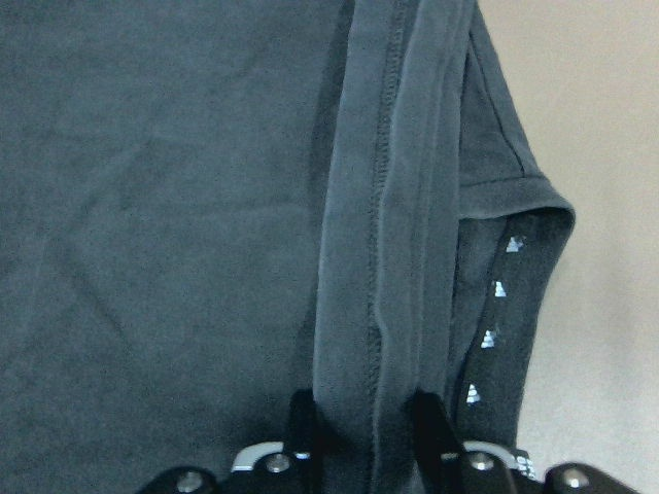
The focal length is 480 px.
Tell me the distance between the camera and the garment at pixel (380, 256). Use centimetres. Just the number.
15.3

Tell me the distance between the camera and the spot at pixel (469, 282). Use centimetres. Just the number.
19.1

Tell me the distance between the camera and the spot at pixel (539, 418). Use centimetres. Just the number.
17.7

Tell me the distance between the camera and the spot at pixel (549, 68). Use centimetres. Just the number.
24.5

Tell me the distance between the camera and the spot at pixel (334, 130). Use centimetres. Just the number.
18.9

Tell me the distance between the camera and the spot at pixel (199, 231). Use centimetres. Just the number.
16.9

